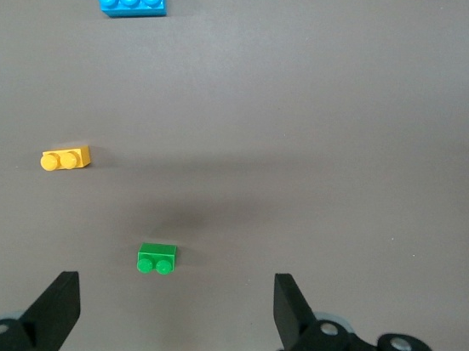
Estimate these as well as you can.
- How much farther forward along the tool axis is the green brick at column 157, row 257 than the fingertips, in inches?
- 15.1 in
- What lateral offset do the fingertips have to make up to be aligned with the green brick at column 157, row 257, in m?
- 0.062 m to the left
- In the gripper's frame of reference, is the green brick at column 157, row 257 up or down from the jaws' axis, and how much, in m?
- 0.145 m down
